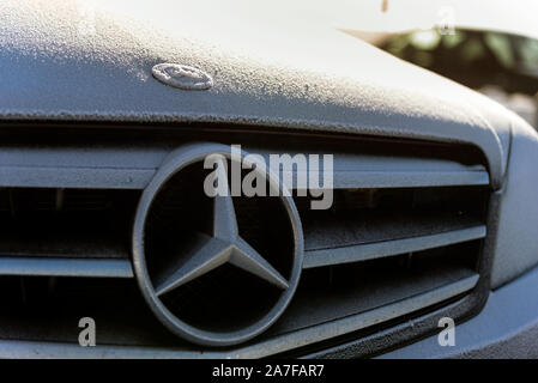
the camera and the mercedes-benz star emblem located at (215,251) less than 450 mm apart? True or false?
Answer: False
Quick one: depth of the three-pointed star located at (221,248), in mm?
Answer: 818 mm
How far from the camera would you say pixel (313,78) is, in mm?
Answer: 937 mm
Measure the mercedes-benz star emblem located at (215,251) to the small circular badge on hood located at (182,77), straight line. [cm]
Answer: 16.3 cm
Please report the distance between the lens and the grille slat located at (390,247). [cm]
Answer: 96.1 cm
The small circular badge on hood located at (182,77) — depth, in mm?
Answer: 852 mm
